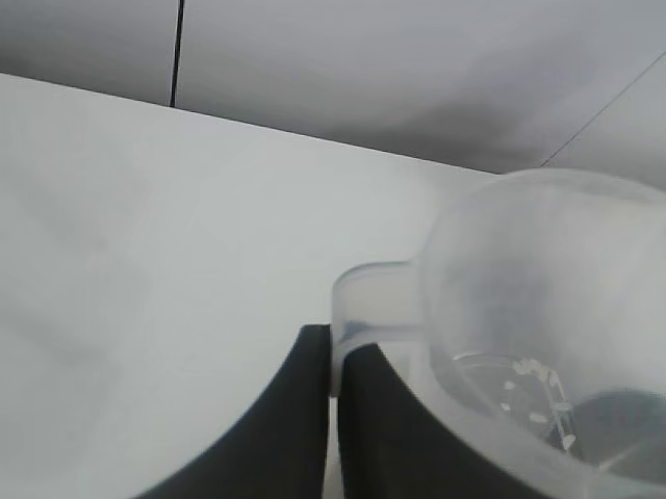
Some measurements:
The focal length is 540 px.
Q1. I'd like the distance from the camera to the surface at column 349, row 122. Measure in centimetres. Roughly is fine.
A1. Around 52 cm

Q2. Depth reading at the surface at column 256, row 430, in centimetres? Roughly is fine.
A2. Around 8 cm

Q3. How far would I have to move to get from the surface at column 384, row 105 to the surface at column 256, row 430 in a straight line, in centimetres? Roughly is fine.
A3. Around 45 cm

